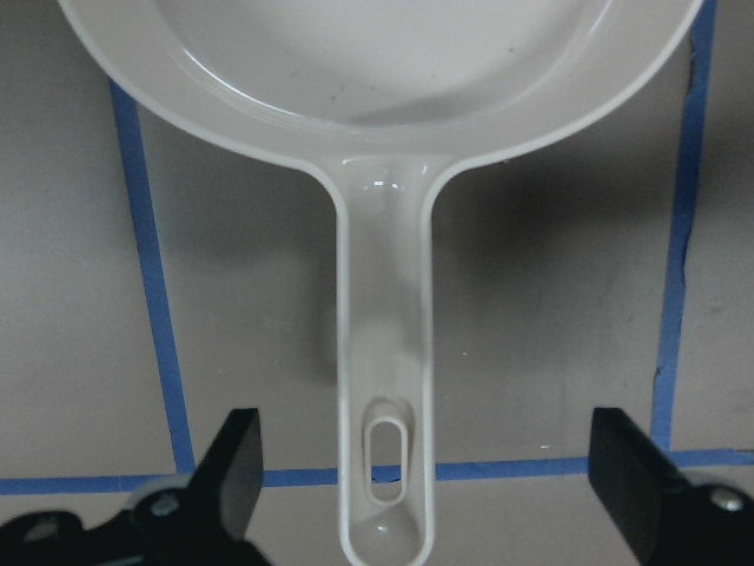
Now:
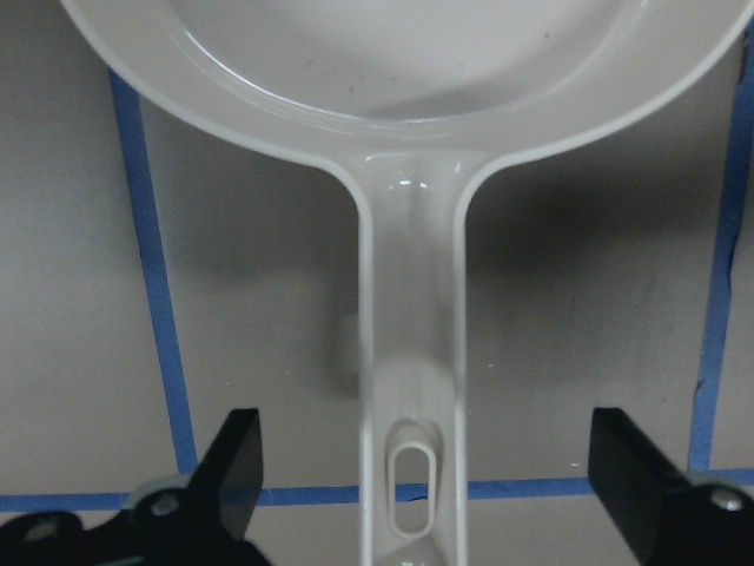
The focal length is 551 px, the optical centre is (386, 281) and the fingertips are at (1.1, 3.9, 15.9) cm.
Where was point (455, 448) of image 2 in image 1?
[423, 421]
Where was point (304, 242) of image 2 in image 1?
[290, 238]
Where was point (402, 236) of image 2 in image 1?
[376, 233]
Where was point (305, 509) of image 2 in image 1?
[293, 490]
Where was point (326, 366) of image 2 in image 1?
[312, 355]
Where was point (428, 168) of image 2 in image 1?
[398, 170]
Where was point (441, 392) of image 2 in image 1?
[412, 371]
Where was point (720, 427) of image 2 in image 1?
[678, 410]
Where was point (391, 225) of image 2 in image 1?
[366, 223]
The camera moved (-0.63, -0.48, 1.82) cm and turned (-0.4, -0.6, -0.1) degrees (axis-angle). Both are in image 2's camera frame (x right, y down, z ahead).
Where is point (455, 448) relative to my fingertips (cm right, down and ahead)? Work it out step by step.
In image 1: (423, 421)
Lens distortion: small
Corrected for the turn = (423, 421) rotated by (0.4, 0.6, 0.1) degrees = (428, 417)
Shift in y = 417 - 448 = -31 px
Pixels from centre = 417 - 281 = 136 px
Depth = (focal length * move down - pixels from centre * move ahead) / shift = (551 * (-0.48) - 136 * 1.82) / (-31) = (-264.48 - 247.52) / (-31) = -512 / (-31) = 16.5 cm
Right of the camera = (x - centre x) * depth / focal length = (455 - 386) * 16.5 / 551 = 2.1 cm
Down from the camera = (y - centre y) * depth / focal length = (448 - 281) * 16.5 / 551 = 5.0 cm
From the fingertips = (right, down, depth) - fingertips = (2.1, 5.0, 16.5) - (1.1, 3.9, 15.9) = (1.0, 1.1, 0.6) cm
If I closed now, would that point be between the fingertips? maybe
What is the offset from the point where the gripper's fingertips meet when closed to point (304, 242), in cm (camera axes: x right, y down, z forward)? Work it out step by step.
In image 1: (290, 238)
Lens distortion: small
Corrected for the turn = (290, 238) rotated by (0.4, 0.6, 0.1) degrees = (296, 234)
Shift in x = 296 - 304 = -8 px, too small to triangulate
Estimated depth ≈ 22.7 cm
Right of the camera = (x - centre x) * depth / focal length = (304 - 386) * 22.7 / 551 = -3.4 cm
Down from the camera = (y - centre y) * depth / focal length = (242 - 281) * 22.7 / 551 = -1.6 cm
From the fingertips = (right, down, depth) - fingertips = (-3.4, -1.6, 22.7) - (1.1, 3.9, 15.9) = (-4.5, -5.5, 6.8) cm
If I closed now, would that point be between the fingertips? no
